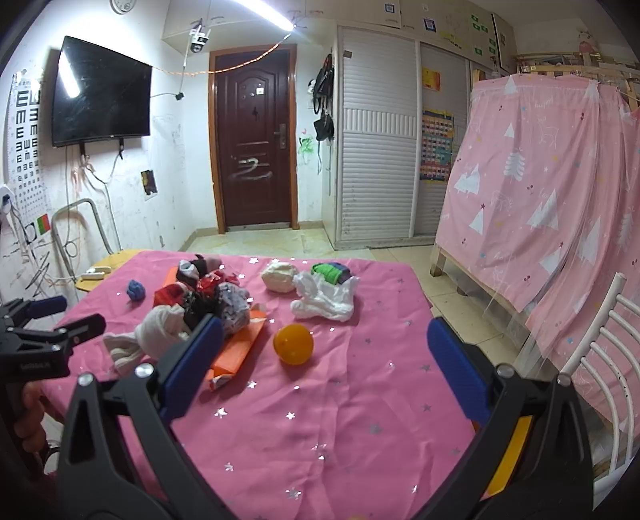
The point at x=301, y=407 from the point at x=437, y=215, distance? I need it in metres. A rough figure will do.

Approx. 2.45 metres

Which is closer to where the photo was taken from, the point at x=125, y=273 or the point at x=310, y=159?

The point at x=125, y=273

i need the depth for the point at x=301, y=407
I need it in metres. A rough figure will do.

Approx. 0.18 metres

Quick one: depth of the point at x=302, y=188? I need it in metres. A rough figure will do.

Approx. 2.56 metres

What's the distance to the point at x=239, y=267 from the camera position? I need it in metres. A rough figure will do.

Approx. 0.41 metres

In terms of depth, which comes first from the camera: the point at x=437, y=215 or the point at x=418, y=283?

The point at x=418, y=283

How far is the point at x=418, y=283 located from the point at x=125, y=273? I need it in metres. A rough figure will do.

Approx. 0.54 metres

